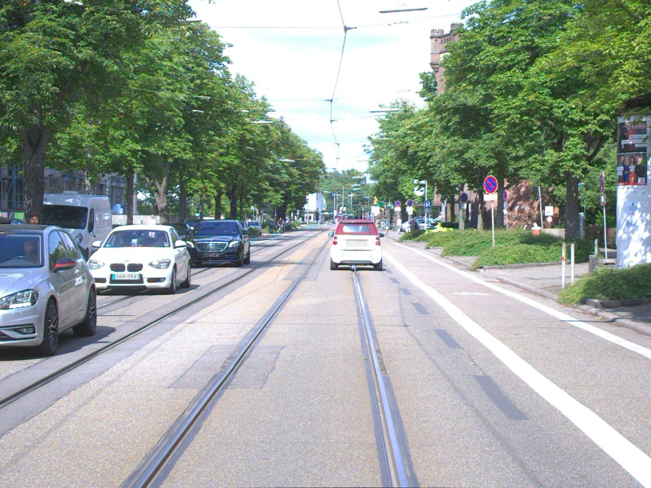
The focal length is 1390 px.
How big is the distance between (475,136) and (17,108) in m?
38.0

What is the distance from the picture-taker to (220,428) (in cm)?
1002

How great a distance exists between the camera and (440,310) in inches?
915

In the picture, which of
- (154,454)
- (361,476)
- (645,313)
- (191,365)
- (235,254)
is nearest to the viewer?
(361,476)

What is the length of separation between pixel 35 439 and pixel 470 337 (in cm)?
952

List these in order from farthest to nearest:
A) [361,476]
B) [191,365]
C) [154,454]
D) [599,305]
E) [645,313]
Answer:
[599,305] → [645,313] → [191,365] → [154,454] → [361,476]

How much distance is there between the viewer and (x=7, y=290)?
48.9 feet

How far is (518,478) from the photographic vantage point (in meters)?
8.20

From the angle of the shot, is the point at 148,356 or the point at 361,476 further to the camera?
the point at 148,356

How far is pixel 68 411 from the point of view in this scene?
1083cm

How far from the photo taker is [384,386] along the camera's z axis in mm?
12918

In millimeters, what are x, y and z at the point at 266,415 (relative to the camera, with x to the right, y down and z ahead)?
(-456, 1321, 10829)

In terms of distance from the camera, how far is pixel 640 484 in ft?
26.6

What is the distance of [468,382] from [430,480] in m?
4.98

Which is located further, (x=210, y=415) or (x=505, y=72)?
(x=505, y=72)

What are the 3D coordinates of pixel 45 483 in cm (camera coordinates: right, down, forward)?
(-160, 136, 800)

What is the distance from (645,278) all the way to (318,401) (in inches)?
624

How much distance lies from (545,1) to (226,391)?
36.6 m

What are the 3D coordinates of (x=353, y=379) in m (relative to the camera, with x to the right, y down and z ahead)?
(0.27, 1.26, 13.06)

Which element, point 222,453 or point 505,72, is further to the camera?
point 505,72

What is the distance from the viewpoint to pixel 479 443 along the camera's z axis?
9521 mm

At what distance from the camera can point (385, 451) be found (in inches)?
362

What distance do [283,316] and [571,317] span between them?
4.74m
